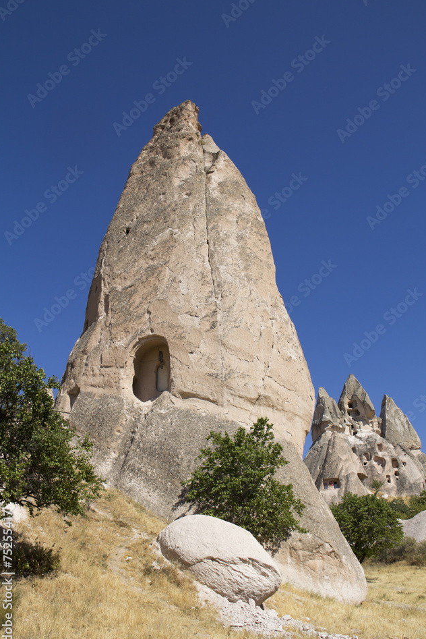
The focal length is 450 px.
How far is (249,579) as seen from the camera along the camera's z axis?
26.3 feet

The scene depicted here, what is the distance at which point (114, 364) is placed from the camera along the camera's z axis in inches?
603

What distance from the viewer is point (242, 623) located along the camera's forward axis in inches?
291

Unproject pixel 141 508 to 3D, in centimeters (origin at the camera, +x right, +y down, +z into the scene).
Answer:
(-187, 491, 1173)

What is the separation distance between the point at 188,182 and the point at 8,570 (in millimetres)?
15025

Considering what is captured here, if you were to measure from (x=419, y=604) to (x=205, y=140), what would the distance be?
1899 cm

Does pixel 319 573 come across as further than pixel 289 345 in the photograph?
No

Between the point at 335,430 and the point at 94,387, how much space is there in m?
31.2

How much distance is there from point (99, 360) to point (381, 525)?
44.0ft

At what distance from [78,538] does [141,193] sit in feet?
45.7

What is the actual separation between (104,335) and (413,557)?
17.1 m

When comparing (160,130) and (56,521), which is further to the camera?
(160,130)

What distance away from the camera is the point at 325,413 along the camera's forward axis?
41.7 metres

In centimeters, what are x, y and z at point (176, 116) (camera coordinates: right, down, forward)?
(-169, -952, 2124)

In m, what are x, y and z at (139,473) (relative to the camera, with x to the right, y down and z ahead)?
(-2.08, 4.34, 12.73)

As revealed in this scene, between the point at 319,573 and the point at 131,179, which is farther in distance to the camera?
the point at 131,179

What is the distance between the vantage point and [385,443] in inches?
1735

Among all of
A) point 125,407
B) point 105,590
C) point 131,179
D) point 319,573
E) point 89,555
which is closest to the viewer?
point 105,590

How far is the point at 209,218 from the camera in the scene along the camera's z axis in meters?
17.5

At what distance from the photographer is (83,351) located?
53.0 feet

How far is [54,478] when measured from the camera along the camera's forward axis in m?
7.50

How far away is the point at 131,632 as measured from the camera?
19.8 feet

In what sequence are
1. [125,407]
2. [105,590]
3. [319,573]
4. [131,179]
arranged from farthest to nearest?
1. [131,179]
2. [125,407]
3. [319,573]
4. [105,590]
